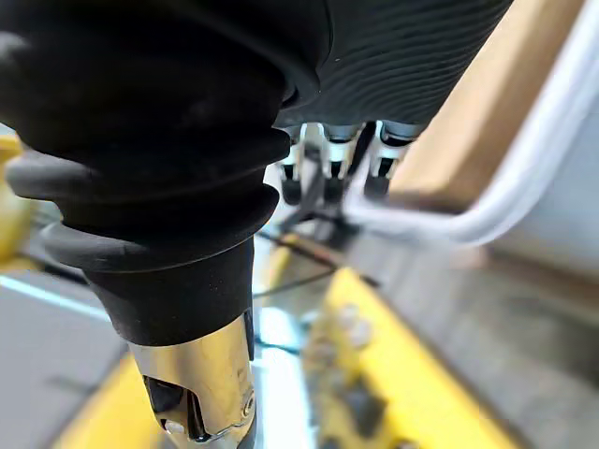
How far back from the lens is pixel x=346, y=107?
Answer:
It's 8.9 cm away.
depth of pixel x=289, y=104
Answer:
Approximately 7.4 cm.
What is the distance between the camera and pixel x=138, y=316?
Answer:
Around 7.1 cm.
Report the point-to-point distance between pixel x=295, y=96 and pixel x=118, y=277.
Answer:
Close to 6.1 cm.
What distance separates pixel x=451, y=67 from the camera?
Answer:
It's 7.7 cm away.
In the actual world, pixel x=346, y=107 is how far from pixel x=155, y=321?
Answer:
Best guess: 8.3 cm.
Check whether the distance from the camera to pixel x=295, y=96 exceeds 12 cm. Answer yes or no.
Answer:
No
